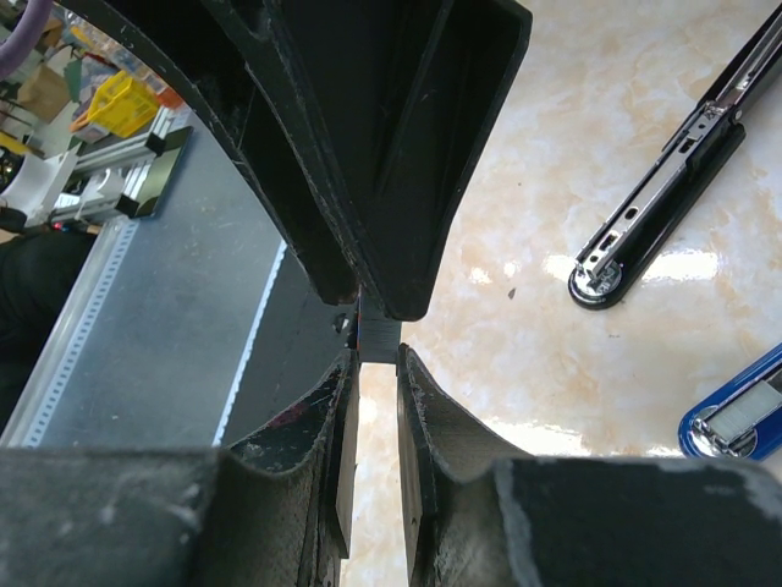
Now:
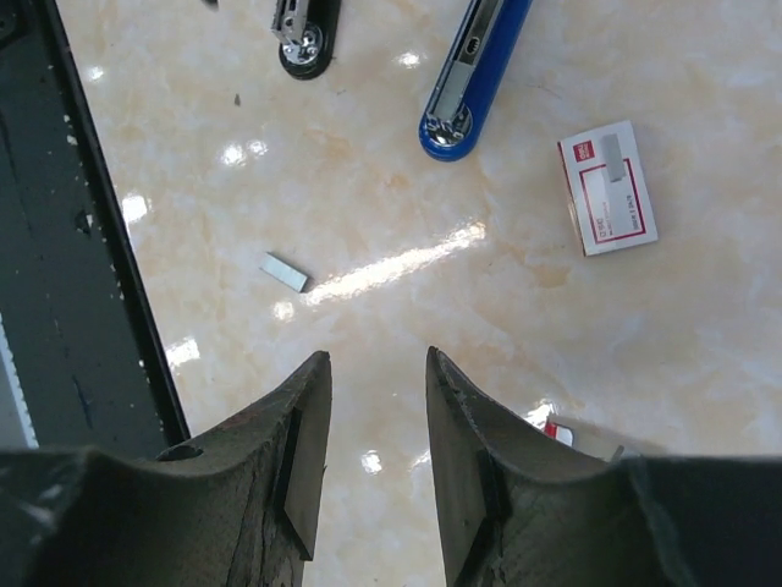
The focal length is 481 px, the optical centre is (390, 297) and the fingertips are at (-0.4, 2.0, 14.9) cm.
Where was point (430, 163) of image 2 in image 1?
[676, 454]
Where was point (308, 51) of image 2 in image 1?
[599, 285]
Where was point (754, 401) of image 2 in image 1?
out of view
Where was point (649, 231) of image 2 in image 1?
out of view
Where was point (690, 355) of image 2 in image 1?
out of view
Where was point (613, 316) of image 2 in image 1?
out of view
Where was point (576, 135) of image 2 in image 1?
out of view
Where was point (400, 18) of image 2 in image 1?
[714, 298]
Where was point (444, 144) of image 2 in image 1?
[705, 451]
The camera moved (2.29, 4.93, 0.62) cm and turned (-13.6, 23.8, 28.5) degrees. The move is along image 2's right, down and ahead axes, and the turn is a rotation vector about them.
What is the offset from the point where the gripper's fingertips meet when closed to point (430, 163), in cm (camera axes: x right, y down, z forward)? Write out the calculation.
Match in image 1: (676, 454)
Lens distortion: small
Corrected for the turn = (676, 454) rotated by (13.6, -23.8, -28.5) degrees = (458, 240)
Shift in y = 240 - 163 = 77 px
Pixels from centre = 240 - 297 = -57 px
Depth = (focal length * move down - pixels from centre * move ahead) / shift = (481 * 4.93 - (-57) * 0.62) / 77 = (2371.33 - (-35.34)) / 77 = 2406.67 / 77 = 31.3 cm
Right of the camera = (x - centre x) * depth / focal length = (430 - 390) * 31.3 / 481 = 2.6 cm
Down from the camera = (y - centre y) * depth / focal length = (163 - 297) * 31.3 / 481 = -8.7 cm
From the fingertips = (right, down, depth) - fingertips = (2.6, -8.7, 31.3) - (-0.4, 2.0, 14.9) = (3.0, -10.7, 16.4) cm
Between the fingers? no
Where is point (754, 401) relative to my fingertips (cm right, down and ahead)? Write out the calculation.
Match in image 1: out of view, so can't triangulate
Depth ≈ 26.1 cm
Right of the camera ≈ 20.1 cm
Down from the camera ≈ 5.7 cm
From the fingertips = (right, down, depth) - fingertips = (20.1, 5.7, 26.1) - (-0.4, 2.0, 14.9) = (20.5, 3.7, 11.2) cm
Between the fingers? no
